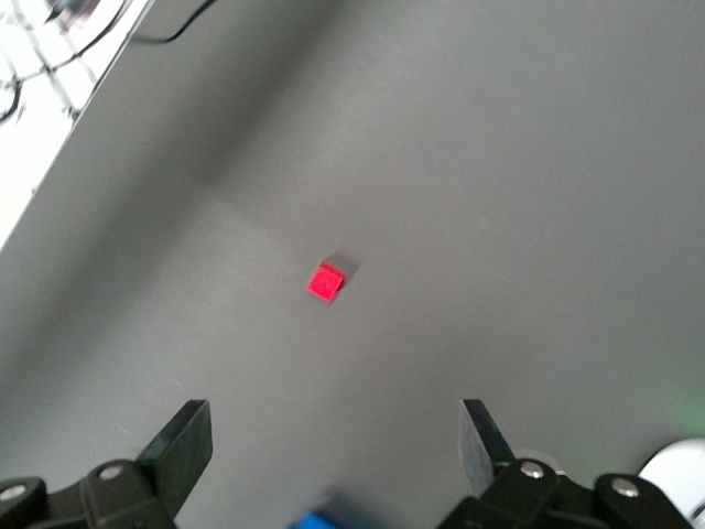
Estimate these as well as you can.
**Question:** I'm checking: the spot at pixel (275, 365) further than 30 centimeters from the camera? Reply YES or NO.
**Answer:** YES

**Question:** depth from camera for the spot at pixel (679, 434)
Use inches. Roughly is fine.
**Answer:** approximately 24 inches

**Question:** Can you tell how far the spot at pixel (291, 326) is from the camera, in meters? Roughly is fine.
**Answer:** approximately 0.61 meters

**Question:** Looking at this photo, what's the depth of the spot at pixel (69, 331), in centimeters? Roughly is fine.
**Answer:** approximately 63 centimeters

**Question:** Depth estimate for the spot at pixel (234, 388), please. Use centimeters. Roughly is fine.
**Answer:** approximately 64 centimeters

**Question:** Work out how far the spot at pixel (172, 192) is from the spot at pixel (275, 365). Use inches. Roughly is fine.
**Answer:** approximately 11 inches

